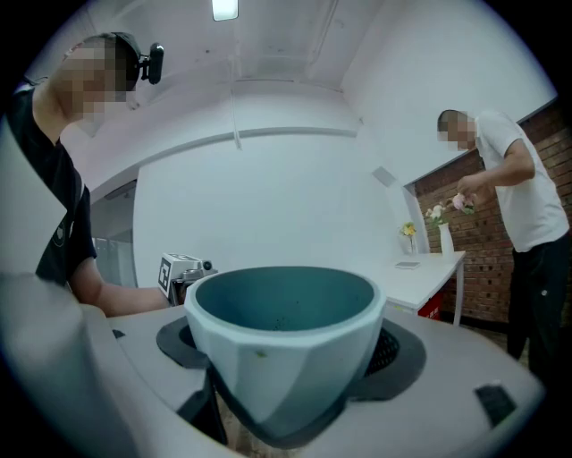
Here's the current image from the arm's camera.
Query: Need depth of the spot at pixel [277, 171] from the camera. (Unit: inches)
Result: 40.6
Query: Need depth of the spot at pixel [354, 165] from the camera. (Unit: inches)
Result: 45.9
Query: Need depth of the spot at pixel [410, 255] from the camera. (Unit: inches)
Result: 37.7
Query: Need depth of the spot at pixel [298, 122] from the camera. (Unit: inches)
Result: 42.9
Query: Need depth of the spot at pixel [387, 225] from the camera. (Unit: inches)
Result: 43.8
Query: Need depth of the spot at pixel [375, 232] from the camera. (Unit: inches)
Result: 42.4
